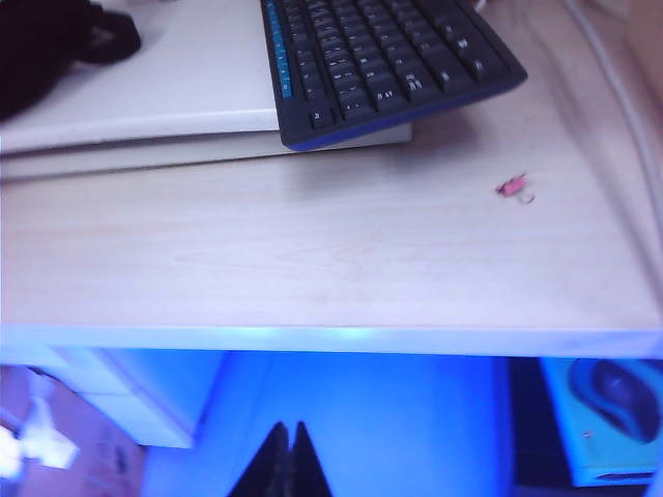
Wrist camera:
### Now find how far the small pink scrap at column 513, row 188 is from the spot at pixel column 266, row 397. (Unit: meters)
0.886 meters.

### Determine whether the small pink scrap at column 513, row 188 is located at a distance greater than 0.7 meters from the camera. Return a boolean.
False

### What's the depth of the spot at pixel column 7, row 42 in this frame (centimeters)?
41.2 centimeters.

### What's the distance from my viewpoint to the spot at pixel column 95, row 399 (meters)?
0.840 meters.

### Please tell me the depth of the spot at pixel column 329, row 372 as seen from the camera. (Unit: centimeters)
106.8 centimeters.

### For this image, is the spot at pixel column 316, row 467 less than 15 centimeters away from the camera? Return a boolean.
True

